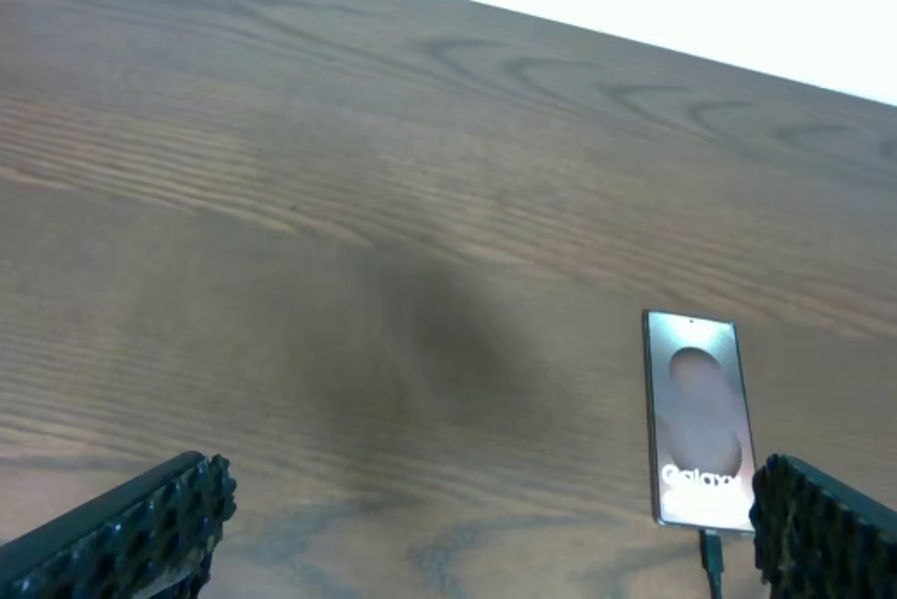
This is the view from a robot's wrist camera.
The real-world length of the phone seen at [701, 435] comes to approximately 158 millimeters.
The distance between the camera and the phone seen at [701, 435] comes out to 403 millimeters.
